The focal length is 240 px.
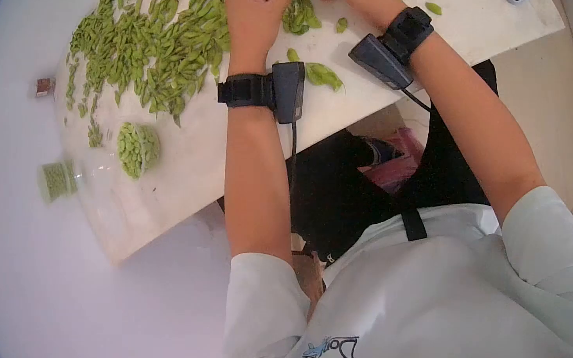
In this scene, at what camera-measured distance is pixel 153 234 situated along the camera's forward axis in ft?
1.458

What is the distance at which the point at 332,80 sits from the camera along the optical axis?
26.3cm

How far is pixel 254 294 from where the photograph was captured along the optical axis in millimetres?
232

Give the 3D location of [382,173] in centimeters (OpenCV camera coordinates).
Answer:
(24.1, -1.5, 57.3)

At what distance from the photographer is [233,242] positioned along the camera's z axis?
0.292 meters

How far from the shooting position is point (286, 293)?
24.0 cm

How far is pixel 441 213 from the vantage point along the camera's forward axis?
0.343 meters

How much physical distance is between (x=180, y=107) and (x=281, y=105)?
0.181 metres

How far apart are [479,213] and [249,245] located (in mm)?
373

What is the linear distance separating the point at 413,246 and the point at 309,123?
229 millimetres

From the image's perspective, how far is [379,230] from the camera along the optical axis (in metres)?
0.393

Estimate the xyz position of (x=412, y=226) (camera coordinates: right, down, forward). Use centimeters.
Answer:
(20.0, 7.8, 34.4)

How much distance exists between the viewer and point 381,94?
0.264m

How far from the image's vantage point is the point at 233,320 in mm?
212

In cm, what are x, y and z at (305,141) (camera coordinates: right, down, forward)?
(2.3, -4.7, 30.1)
